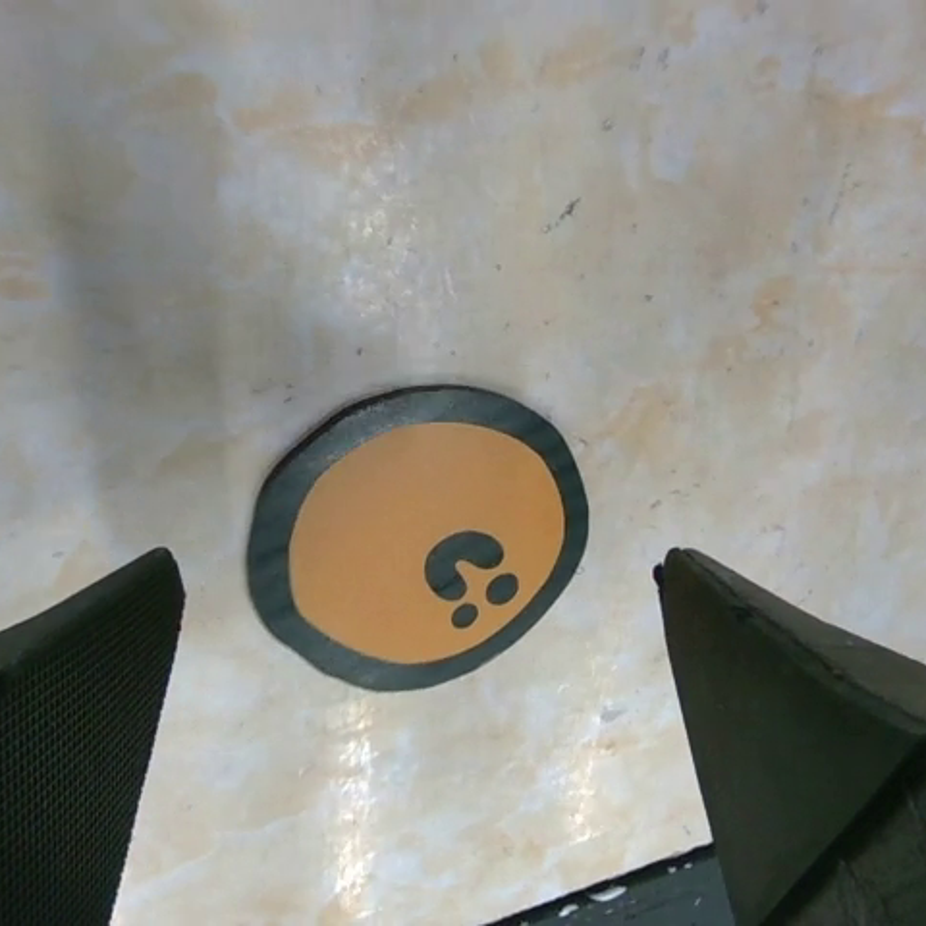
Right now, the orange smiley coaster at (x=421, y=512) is 5.3 cm from the gripper tips.
